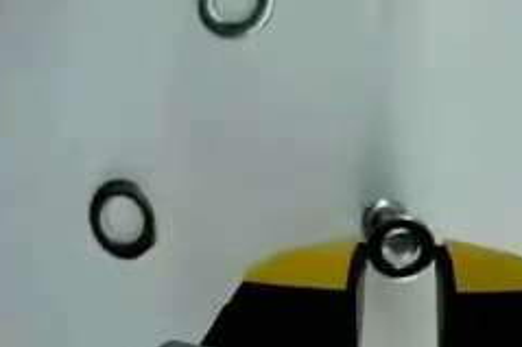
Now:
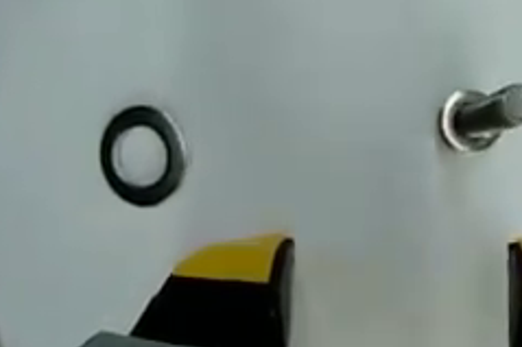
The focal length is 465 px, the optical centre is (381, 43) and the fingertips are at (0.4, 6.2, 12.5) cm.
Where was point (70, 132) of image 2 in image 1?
[64, 190]
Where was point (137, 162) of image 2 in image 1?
[120, 223]
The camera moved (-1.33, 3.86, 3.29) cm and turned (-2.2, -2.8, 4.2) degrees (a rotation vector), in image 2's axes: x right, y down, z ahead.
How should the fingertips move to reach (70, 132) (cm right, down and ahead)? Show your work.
In image 1: (64, 190)
Lens distortion: too large to triangulate
Depth by eye ≈ 14.8 cm
Right of the camera ≈ -12.0 cm
Down from the camera ≈ 3.4 cm
From the fingertips = (right, down, depth) - fingertips = (-12.0, 3.4, 14.8) - (0.4, 6.2, 12.5) = (-12.4, -2.8, 2.3) cm
Would the fingertips close on that exact spot? no
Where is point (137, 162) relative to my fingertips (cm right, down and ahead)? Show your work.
In image 1: (120, 223)
Lens distortion: too large to triangulate
Depth by eye ≈ 14.6 cm
Right of the camera ≈ -8.7 cm
Down from the camera ≈ 4.3 cm
From the fingertips = (right, down, depth) - fingertips = (-8.7, 4.3, 14.6) - (0.4, 6.2, 12.5) = (-9.1, -1.9, 2.1) cm
Would the fingertips close on that exact spot? no
